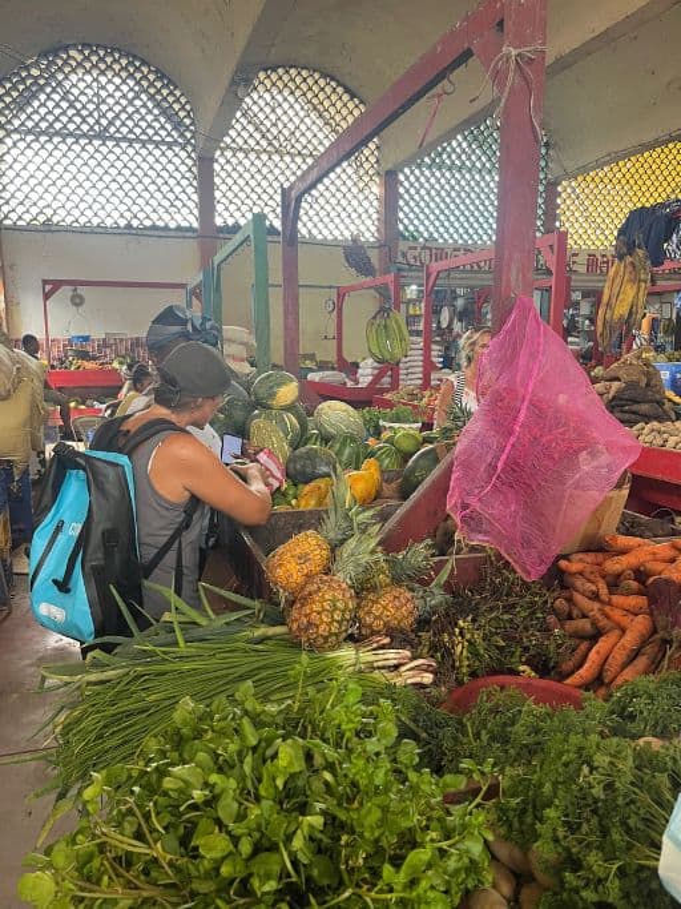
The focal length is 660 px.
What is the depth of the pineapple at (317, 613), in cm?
178.8
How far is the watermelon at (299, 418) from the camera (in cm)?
435.2
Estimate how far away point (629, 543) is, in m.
2.301
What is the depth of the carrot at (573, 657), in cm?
190.6
